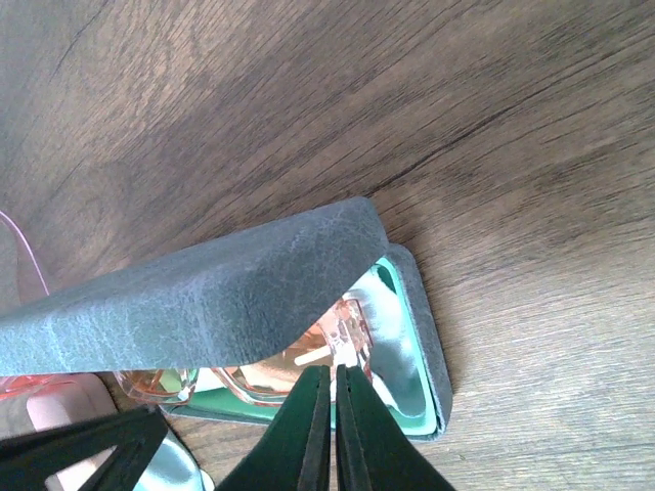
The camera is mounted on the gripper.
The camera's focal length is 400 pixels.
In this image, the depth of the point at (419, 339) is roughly 123 mm.
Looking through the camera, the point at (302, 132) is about 144 mm away.
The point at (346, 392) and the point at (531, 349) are 75 mm apart.
